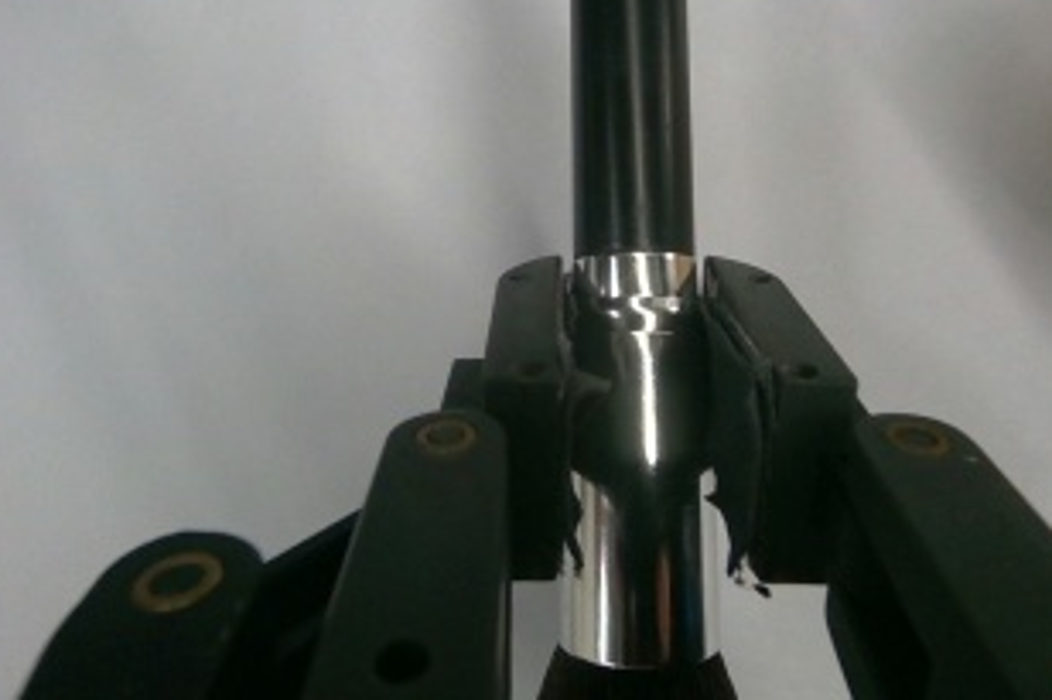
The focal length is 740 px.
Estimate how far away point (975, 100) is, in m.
0.166
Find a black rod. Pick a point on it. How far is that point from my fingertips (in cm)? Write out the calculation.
Where the fingertips would meet: at (623, 346), depth ≈ 11.2 cm
Black rod: at (630, 25), depth ≈ 9.4 cm
Ahead = object depth - fingertip depth = 9.4 - 11.2 = -1.8 cm
Right of the fingertips ≈ -0.1 cm
Down from the fingertips ≈ -4.2 cm
Straight-line distance = sqrt(ahead^2 + right^2 + down^2) = sqrt((-1.8)^2 + (-0.1)^2 + (-4.2)^2) = 4.6 cm
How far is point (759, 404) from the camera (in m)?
0.079
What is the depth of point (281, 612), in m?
0.064
